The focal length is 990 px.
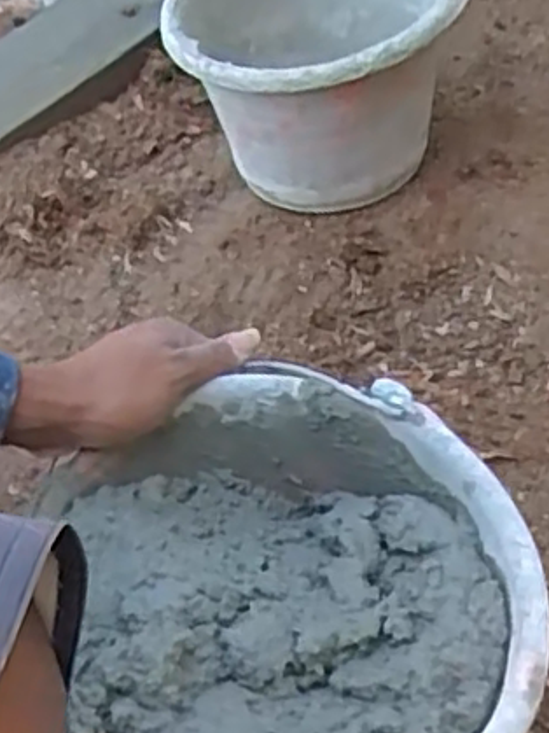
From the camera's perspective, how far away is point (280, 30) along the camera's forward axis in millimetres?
886

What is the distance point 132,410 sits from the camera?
1.684 ft

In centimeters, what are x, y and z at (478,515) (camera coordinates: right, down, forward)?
(9.8, 7.1, 47.9)

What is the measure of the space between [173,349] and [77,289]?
31.2 centimetres

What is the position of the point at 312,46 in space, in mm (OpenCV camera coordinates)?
(34, -288, 882)

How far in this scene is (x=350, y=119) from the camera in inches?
28.86

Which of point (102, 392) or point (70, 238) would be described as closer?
point (102, 392)

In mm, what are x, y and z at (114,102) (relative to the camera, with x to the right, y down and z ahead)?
(-162, -268, 1000)

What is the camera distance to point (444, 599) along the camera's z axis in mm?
469

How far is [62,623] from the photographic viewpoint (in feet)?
0.843

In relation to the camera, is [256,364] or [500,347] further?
[500,347]

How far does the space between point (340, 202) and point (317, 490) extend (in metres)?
0.310

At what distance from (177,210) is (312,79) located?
22.8 centimetres

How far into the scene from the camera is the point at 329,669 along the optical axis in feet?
1.520

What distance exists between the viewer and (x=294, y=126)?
724 millimetres

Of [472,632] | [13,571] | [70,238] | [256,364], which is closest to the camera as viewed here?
[13,571]

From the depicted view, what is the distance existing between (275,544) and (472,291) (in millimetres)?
310

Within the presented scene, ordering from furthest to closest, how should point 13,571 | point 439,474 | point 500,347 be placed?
point 500,347 → point 439,474 → point 13,571

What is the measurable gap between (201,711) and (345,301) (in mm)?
395

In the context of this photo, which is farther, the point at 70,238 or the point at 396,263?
the point at 70,238

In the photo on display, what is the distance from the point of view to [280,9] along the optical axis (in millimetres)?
883

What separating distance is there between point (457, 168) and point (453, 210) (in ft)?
0.179

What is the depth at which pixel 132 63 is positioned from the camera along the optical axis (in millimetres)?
1021
